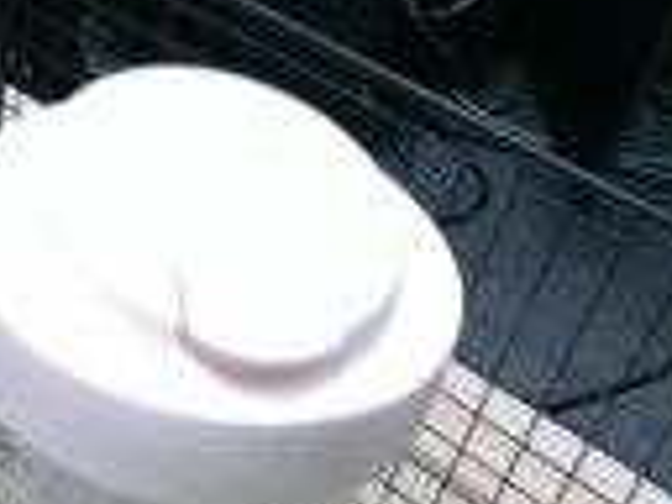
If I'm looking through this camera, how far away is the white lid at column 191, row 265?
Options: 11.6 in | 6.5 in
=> 6.5 in
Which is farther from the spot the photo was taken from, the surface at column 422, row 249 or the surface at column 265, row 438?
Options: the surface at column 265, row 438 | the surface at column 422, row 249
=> the surface at column 422, row 249
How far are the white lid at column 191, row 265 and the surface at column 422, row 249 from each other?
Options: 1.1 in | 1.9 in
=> 1.9 in
